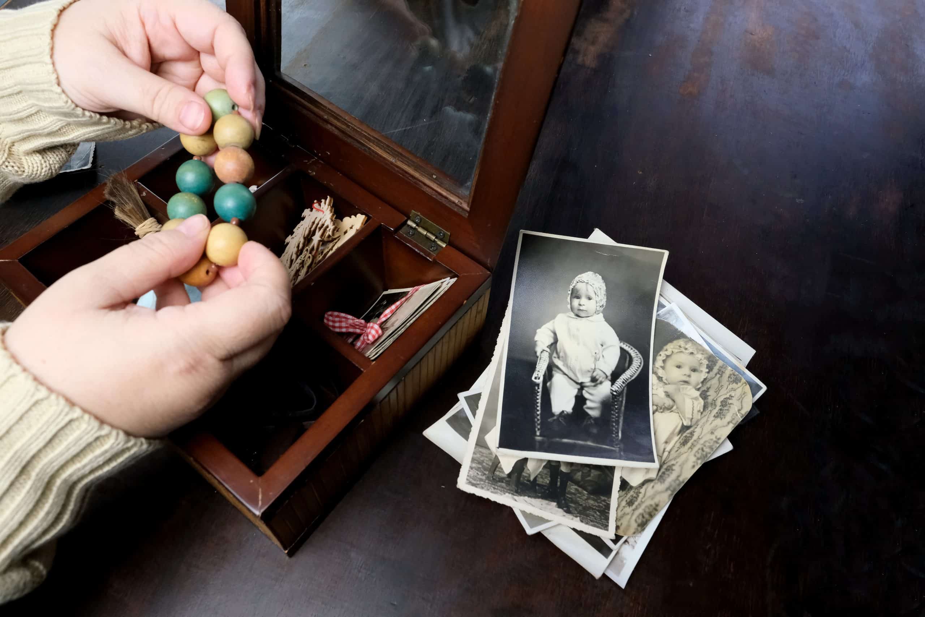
Please estimate the real-world length of the black and white photograph at [579, 351], taking its longest visible dimension. (Unit: meters) 0.126
how wide the stack of photograph at [597, 399] is? (Unit: meters) 0.171
the black and white photograph at [579, 351], width
(Unit: meters) 0.081
